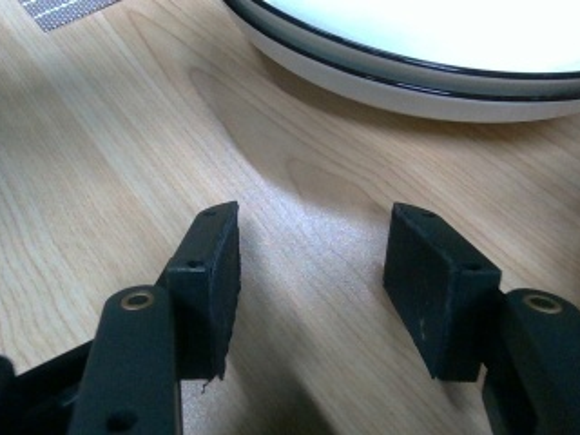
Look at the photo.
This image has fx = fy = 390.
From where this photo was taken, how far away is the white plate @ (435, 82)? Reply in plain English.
Depth: 10.1 centimetres.
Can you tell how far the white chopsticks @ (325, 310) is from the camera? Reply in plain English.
I can't find the white chopsticks in this picture.
